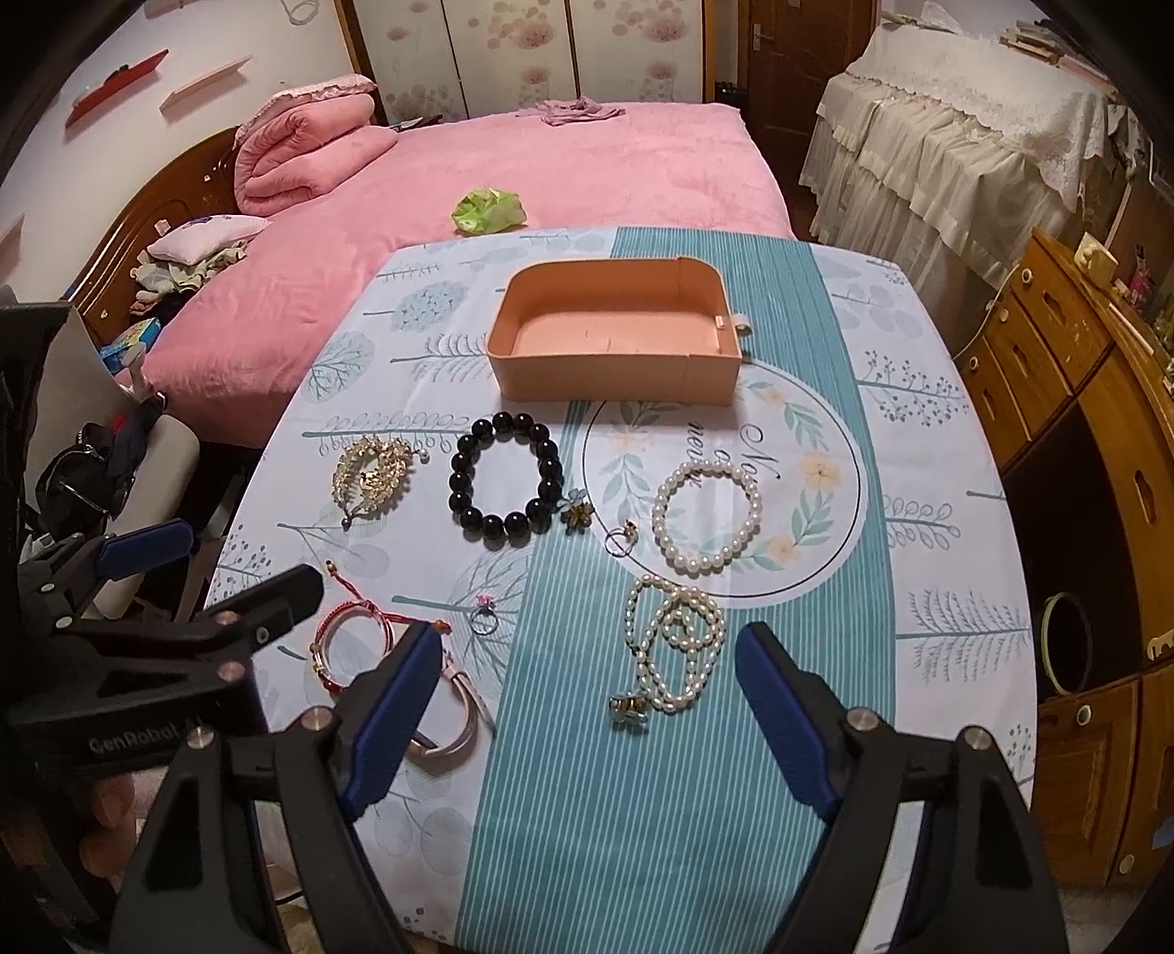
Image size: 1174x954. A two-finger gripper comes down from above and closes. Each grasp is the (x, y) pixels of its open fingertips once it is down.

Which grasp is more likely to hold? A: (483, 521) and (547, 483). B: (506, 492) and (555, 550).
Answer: B

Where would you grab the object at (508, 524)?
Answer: [[514, 501], [542, 542]]

